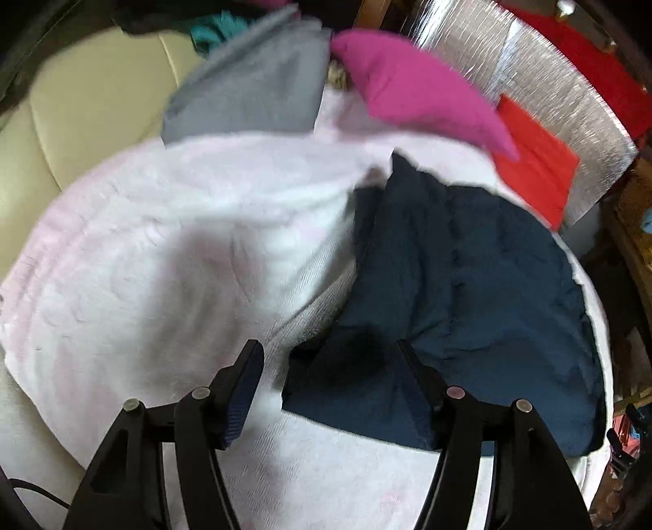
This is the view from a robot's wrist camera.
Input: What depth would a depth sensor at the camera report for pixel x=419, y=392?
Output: The camera sees pixel x=419, y=392 at a depth of 7.8 centimetres.
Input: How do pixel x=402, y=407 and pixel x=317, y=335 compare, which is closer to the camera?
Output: Out of pixel x=402, y=407 and pixel x=317, y=335, closest to the camera is pixel x=402, y=407.
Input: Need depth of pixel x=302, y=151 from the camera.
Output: The estimated depth of pixel x=302, y=151 from the camera is 33.2 centimetres.
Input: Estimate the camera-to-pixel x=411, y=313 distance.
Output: Along the camera's viewing axis, pixel x=411, y=313 is 14.6 centimetres out.
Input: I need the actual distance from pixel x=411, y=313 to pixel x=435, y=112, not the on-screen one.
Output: As the crow flies, pixel x=411, y=313 to pixel x=435, y=112 is 34.8 centimetres.
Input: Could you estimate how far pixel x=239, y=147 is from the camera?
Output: Pixel x=239, y=147 has a depth from the camera of 30.6 centimetres.
